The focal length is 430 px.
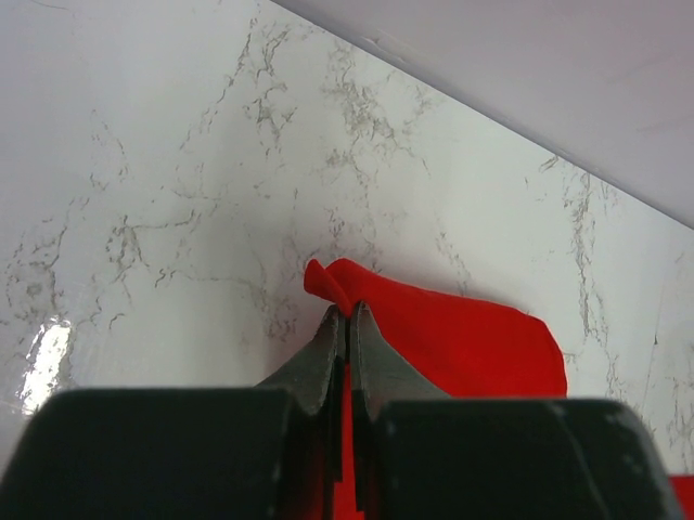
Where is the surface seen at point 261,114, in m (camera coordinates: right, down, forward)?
(-0.039, -0.063, 0.181)

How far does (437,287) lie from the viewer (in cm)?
22.1

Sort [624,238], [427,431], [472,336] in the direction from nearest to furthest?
1. [427,431]
2. [472,336]
3. [624,238]

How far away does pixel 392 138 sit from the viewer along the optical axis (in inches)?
8.21

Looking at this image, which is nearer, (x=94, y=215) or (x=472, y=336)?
(x=94, y=215)

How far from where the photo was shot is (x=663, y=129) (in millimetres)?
207

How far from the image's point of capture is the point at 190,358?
171mm

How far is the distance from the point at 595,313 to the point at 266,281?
0.22 m

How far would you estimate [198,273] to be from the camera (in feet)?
0.56

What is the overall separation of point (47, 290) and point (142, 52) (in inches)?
3.77

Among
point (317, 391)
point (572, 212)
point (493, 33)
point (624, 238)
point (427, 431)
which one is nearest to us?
point (427, 431)

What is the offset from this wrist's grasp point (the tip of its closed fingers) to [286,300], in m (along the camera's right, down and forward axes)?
(-0.028, -0.001, 0.038)

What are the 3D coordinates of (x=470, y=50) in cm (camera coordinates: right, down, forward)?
(5.2, -9.4, 18.7)

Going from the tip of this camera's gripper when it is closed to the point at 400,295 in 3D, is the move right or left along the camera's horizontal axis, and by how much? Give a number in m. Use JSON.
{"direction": "right", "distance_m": 0.023}

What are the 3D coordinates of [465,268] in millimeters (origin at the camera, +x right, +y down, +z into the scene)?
(61, 3, 229)

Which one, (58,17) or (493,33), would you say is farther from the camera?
(493,33)

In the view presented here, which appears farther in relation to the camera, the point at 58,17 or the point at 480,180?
the point at 480,180

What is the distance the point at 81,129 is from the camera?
153mm

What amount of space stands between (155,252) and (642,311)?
31.2cm

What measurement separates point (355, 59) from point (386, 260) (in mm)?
97

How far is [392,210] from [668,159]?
162mm

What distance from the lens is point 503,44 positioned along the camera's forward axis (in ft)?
0.58

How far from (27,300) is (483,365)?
0.640 ft

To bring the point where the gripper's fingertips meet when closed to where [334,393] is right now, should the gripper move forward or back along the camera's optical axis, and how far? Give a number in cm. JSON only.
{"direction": "back", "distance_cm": 7.3}

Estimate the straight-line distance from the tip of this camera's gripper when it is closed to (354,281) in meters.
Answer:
0.03

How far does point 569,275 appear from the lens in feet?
0.86

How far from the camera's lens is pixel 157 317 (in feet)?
0.54
